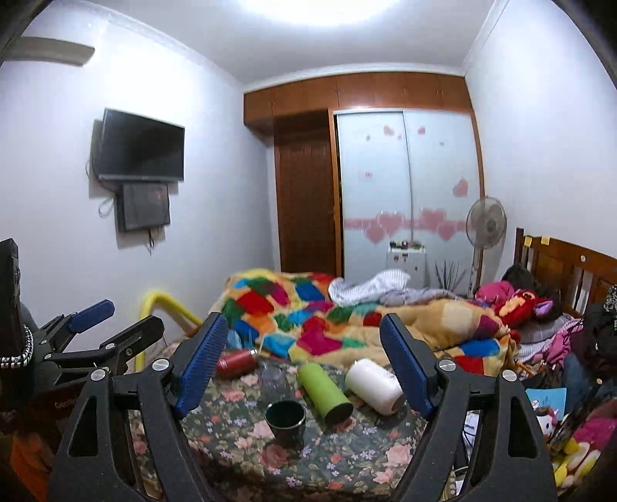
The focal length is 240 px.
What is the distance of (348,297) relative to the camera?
1222mm

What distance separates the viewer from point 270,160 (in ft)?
10.225

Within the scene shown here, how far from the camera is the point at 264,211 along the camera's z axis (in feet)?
10.087

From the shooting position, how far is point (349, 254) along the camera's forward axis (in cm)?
241.9

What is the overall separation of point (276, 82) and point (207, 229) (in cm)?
186.3

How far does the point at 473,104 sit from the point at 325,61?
1.621 metres

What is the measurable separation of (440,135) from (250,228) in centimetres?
234.1

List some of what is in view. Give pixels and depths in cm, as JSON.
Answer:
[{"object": "red bottle", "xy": [236, 363], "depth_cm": 57.4}, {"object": "white cup", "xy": [374, 386], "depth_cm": 41.9}]

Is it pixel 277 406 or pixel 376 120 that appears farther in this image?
pixel 376 120

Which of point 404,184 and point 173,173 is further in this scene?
point 404,184

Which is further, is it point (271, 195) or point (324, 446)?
point (271, 195)

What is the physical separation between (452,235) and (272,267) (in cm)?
234.2

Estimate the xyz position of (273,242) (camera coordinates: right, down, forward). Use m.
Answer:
(-0.376, -0.178, 3.335)

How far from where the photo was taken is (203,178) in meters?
1.890

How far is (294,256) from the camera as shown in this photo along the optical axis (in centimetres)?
327.2

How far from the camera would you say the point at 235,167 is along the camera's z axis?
7.795 ft

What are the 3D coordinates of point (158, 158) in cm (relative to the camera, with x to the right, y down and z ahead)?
(-96.3, -65.1, 130.9)

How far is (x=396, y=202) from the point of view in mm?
2168
